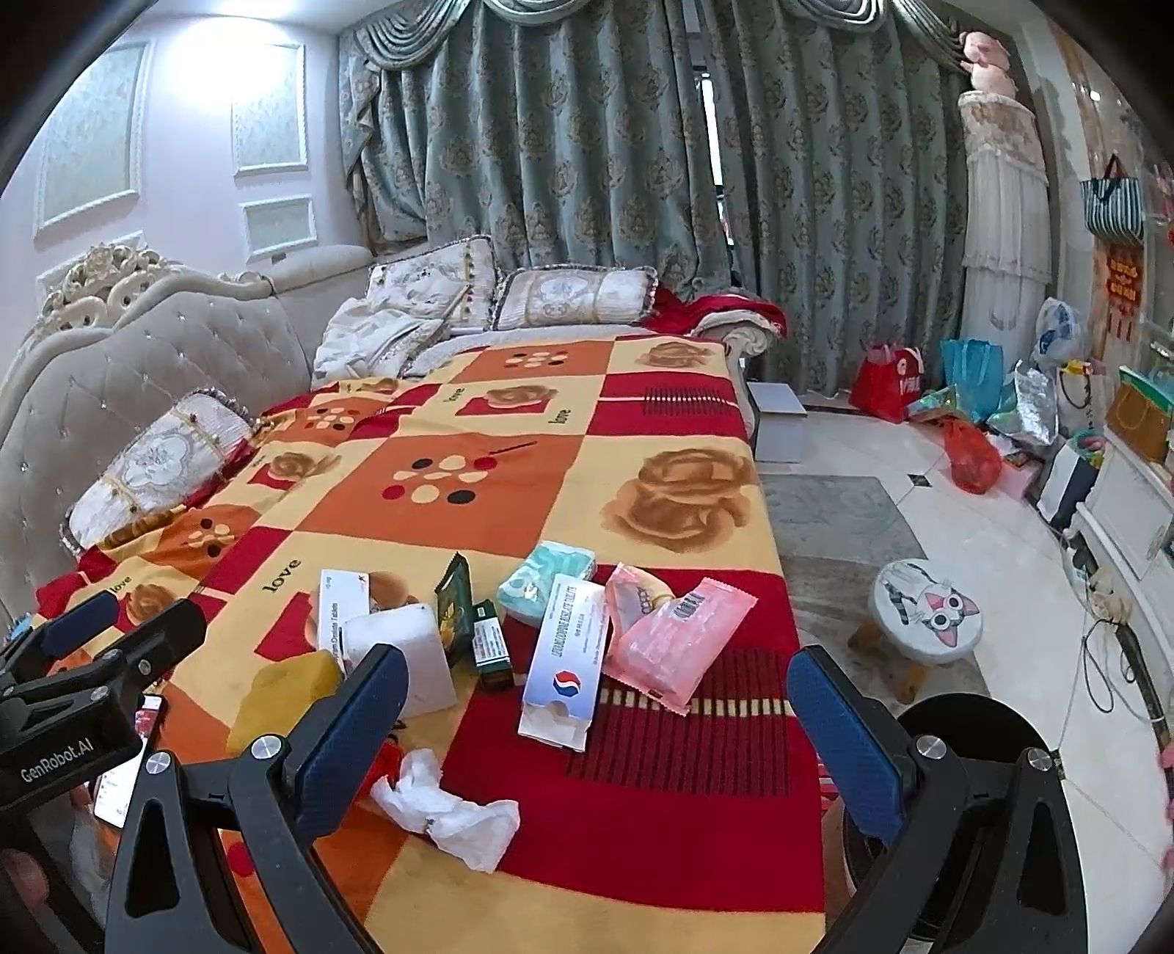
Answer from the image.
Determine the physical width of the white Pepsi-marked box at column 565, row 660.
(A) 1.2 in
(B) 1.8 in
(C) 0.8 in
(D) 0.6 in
(B)

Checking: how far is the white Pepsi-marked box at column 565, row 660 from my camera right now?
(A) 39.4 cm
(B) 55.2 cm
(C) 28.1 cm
(C)

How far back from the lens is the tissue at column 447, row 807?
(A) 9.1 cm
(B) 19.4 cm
(B)

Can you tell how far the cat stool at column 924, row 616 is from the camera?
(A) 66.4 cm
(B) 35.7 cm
(A)

